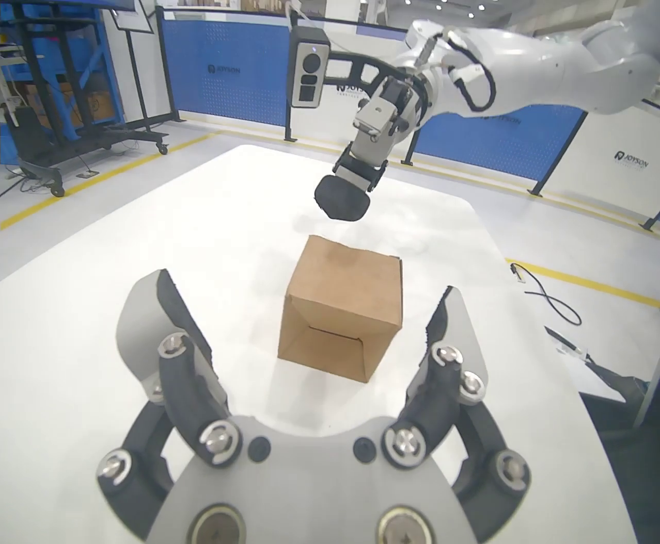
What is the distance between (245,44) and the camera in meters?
2.411

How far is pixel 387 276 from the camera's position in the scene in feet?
0.632

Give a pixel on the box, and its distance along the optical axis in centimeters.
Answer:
[307, 303], 16.2 centimeters

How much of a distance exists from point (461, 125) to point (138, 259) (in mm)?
3286

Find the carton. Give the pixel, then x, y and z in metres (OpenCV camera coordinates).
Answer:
(343,303), at (0.009, 0.021, 0.164)

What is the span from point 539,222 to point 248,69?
326.6 centimetres

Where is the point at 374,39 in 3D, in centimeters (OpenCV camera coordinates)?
(41.1, -214.0, 220.7)

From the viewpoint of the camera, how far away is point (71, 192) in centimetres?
142.6

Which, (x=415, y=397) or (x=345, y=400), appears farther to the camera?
(x=345, y=400)

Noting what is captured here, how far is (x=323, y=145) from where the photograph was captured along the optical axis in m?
2.967

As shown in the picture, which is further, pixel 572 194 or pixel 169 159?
pixel 572 194

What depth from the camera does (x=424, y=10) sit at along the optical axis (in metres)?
2.727

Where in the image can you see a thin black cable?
(547, 293)

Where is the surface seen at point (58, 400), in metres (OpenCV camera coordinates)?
(-0.190, 0.090, 0.145)

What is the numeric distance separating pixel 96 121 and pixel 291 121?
1927 millimetres

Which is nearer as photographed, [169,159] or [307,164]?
[307,164]

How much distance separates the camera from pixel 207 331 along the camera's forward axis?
0.703ft

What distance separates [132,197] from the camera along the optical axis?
1.487m

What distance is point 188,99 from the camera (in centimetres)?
285.7

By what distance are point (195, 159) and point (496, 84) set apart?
245.4 cm
